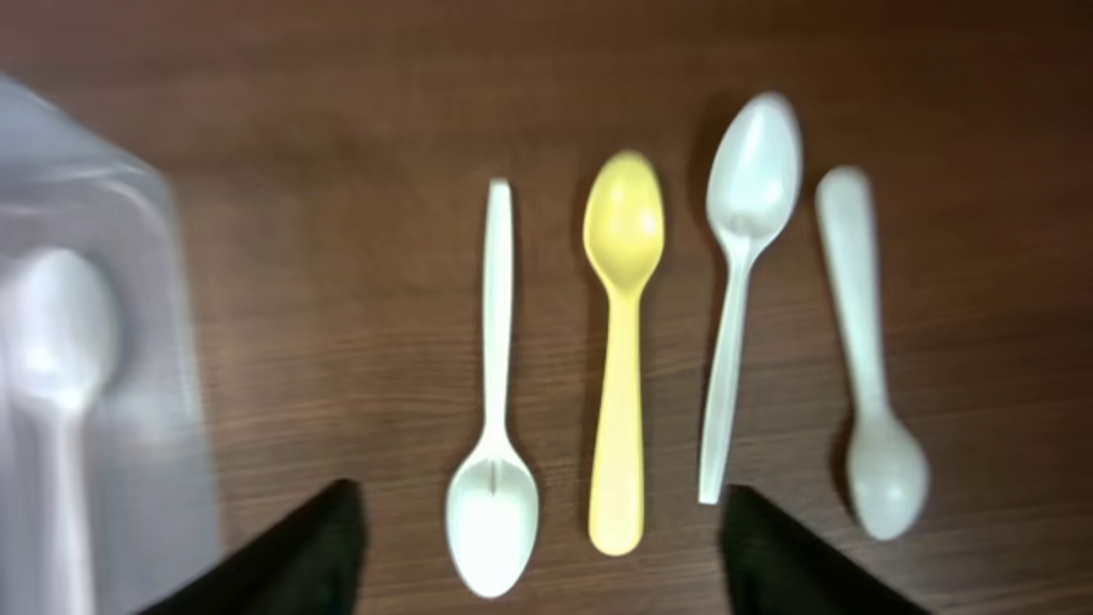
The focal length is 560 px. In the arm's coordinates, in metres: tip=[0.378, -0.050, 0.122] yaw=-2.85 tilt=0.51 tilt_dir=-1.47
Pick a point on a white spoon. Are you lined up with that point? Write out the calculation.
White spoon: pixel (885, 460)
Where the gripper would land: (507, 412)
Error right in the picture: about 0.157 m
Error up in the picture: about -0.019 m
Picture right, in the arm's axes = (cos(yaw), sin(yaw)) = (cos(-2.85), sin(-2.85)) = (-0.958, -0.287)
Picture up, in the arm's axes = (-sin(yaw), cos(yaw)) = (0.287, -0.958)
Move = error right * picture right + error up * picture up = 0.157 * (-0.958, -0.287) + (-0.019) * (0.287, -0.958) = (-0.156, -0.027) m
Goal = tip + move = (0.378, -0.050) + (-0.156, -0.027) = (0.222, -0.077) m
Distance to move = sqrt((-0.156)^2 + (-0.027)^2) = 0.158 m
Lined up (within 0.02 m)? 0.158 >= 0.02, so no
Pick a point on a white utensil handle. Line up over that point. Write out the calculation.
White utensil handle: pixel (847, 224)
Where the gripper would land: (507, 412)
Error right in the picture: about 0.147 m
Error up in the picture: about 0.081 m
Picture right, in the arm's axes = (cos(yaw), sin(yaw)) = (cos(-2.85), sin(-2.85)) = (-0.958, -0.287)
Picture up, in the arm's axes = (-sin(yaw), cos(yaw)) = (0.287, -0.958)
Move = error right * picture right + error up * picture up = 0.147 * (-0.958, -0.287) + 0.081 * (0.287, -0.958) = (-0.118, -0.120) m
Goal = tip + move = (0.378, -0.050) + (-0.118, -0.120) = (0.260, -0.170) m
Distance to move = sqrt((-0.118)^2 + (-0.120)^2) = 0.168 m
Lined up to begin with (within 0.02 m)? 0.168 >= 0.02, so no
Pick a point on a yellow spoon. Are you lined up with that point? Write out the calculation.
Yellow spoon: pixel (624, 214)
Where the gripper would land: (507, 412)
Error right in the picture: about 0.046 m
Error up in the picture: about 0.080 m
Picture right, in the arm's axes = (cos(yaw), sin(yaw)) = (cos(-2.85), sin(-2.85)) = (-0.958, -0.287)
Picture up, in the arm's axes = (-sin(yaw), cos(yaw)) = (0.287, -0.958)
Move = error right * picture right + error up * picture up = 0.046 * (-0.958, -0.287) + 0.080 * (0.287, -0.958) = (-0.021, -0.090) m
Goal = tip + move = (0.378, -0.050) + (-0.021, -0.090) = (0.357, -0.140) m
Distance to move = sqrt((-0.021)^2 + (-0.090)^2) = 0.092 m
Lined up (within 0.02 m)? 0.092 >= 0.02, so no
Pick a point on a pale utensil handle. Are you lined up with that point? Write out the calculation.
Pale utensil handle: pixel (617, 506)
Where the gripper would land: (507, 412)
Error right in the picture: about 0.043 m
Error up in the picture: about -0.036 m
Picture right, in the arm's axes = (cos(yaw), sin(yaw)) = (cos(-2.85), sin(-2.85)) = (-0.958, -0.287)
Picture up, in the arm's axes = (-sin(yaw), cos(yaw)) = (0.287, -0.958)
Move = error right * picture right + error up * picture up = 0.043 * (-0.958, -0.287) + (-0.036) * (0.287, -0.958) = (-0.052, 0.022) m
Goal = tip + move = (0.378, -0.050) + (-0.052, 0.022) = (0.326, -0.028) m
Distance to move = sqrt((-0.052)^2 + 0.022^2) = 0.056 m
Lined up (within 0.02 m)? 0.056 >= 0.02, so no
